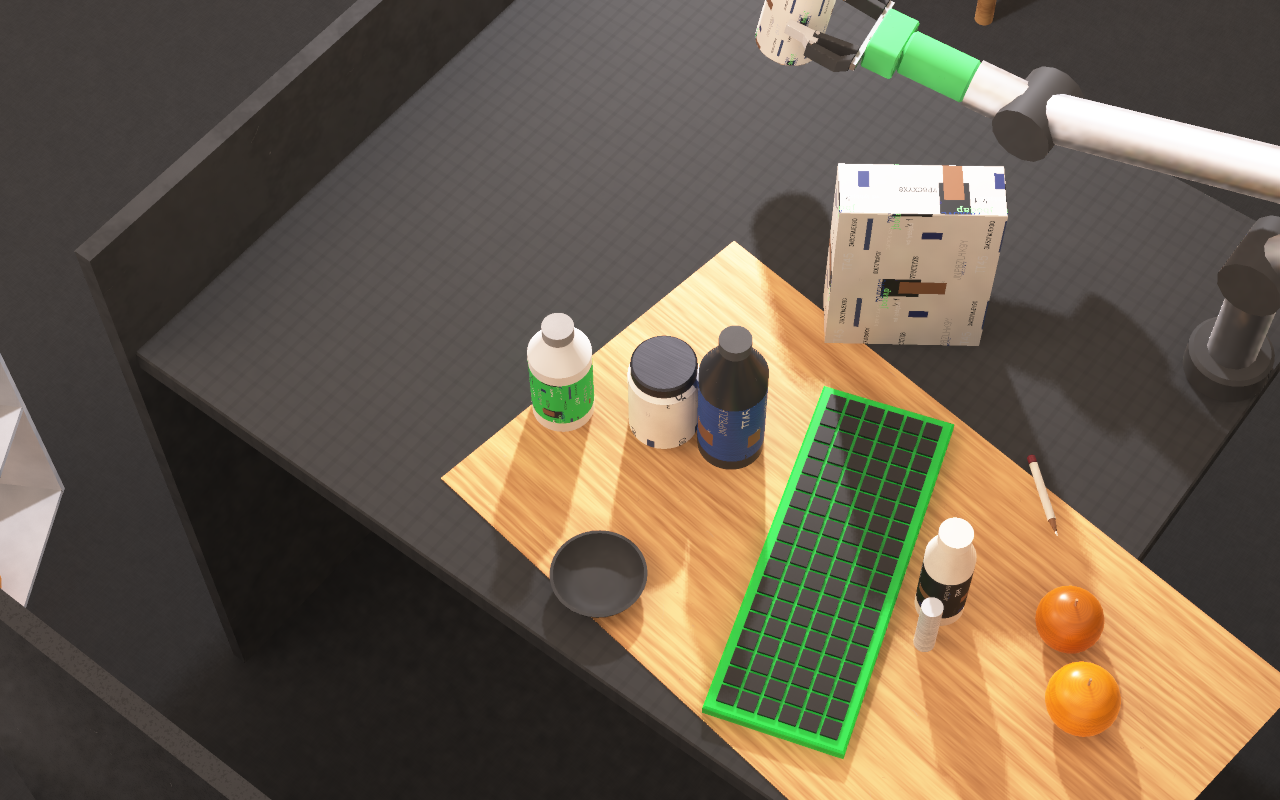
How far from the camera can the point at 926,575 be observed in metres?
1.833

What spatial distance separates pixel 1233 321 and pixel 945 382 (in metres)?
0.275

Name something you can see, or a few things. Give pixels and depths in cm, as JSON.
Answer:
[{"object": "keyboard", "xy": [829, 573], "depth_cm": 190.2}, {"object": "pen", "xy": [1042, 491], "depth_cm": 195.4}]

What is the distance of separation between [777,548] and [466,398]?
0.344m

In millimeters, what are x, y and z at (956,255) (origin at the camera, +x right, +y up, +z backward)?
(292, 133, -1928)

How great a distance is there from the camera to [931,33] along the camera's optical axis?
319.4 cm

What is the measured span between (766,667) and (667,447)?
0.817 ft

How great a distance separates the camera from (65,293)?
2.945m

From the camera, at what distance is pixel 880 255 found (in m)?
1.932

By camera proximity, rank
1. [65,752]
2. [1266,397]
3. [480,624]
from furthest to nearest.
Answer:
[1266,397] → [480,624] → [65,752]

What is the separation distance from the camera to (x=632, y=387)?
6.329 feet

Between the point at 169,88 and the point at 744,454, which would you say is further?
the point at 169,88

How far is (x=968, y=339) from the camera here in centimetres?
204.2

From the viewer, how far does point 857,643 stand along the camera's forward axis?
1.863 meters

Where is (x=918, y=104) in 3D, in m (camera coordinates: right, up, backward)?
(0.296, 0.314, -2.222)

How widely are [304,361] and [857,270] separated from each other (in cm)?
54.8

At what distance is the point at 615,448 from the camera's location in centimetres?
199.2

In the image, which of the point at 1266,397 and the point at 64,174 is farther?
the point at 64,174
